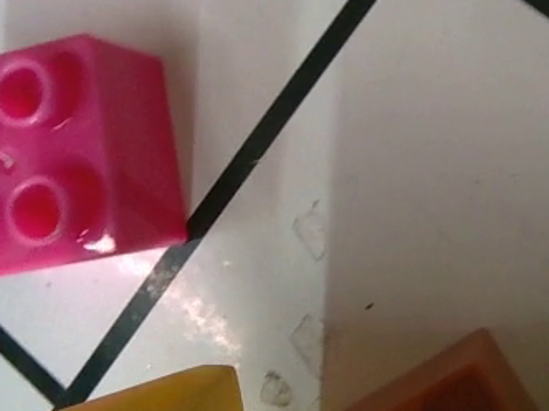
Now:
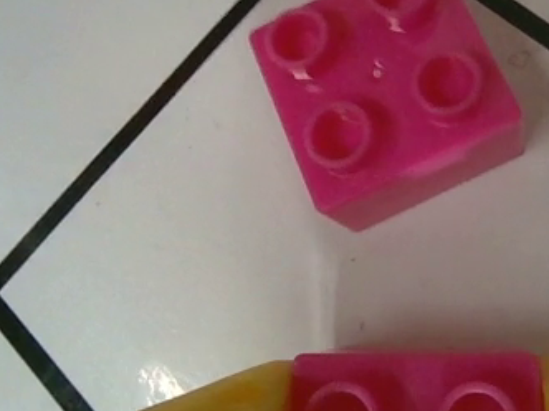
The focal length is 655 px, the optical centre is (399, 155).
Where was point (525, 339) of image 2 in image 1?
[170, 49]
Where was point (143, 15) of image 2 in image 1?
out of view
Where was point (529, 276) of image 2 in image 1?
out of view
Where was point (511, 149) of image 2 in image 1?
out of view
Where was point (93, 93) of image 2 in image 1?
out of view
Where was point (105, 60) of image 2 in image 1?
out of view
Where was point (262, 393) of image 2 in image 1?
on the gripper
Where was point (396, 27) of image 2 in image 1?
out of view
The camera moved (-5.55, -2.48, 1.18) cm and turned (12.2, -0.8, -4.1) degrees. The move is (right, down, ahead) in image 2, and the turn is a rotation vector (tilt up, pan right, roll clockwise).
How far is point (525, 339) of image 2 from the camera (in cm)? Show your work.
Same point in image 1: (170, 49)
Lens distortion: small
With the camera's turn undone = (170, 49) rotated by (-12.2, 0.8, 4.1) degrees = (186, 174)
Disparity in x = 186 - 525 = -339 px
Pixels from centre = 186 - 399 = -213 px
Depth = (focal length × move right - pixels from centre × move ahead) / disparity = (655 × (-5.55) - (-213) × 1.18) / (-339) = (-3635.25 - (-251.34)) / (-339) = -3383.91 / (-339) = 10.0 cm
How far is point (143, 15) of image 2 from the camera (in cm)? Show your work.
Same point in image 1: out of view, so can't triangulate
Depth by eye ≈ 12.8 cm
